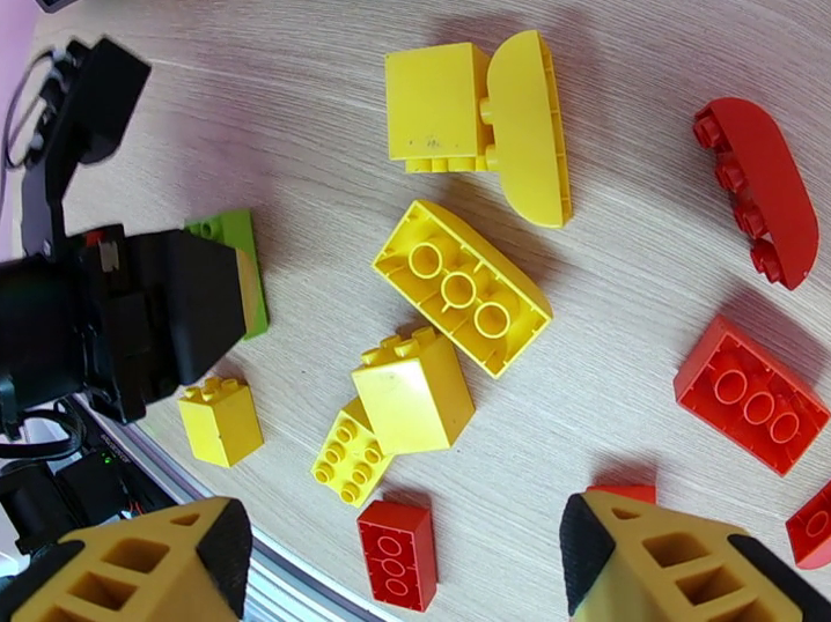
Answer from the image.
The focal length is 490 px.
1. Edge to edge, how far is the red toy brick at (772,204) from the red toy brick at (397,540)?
~17.9cm
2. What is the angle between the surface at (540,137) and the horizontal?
~1 degree
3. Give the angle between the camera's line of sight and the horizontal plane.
~61 degrees
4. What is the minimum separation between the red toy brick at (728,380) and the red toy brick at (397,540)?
~13.1cm
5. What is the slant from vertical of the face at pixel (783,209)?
~89 degrees
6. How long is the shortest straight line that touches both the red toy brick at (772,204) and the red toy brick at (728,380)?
~2.0cm
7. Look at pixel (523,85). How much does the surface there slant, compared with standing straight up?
~89 degrees
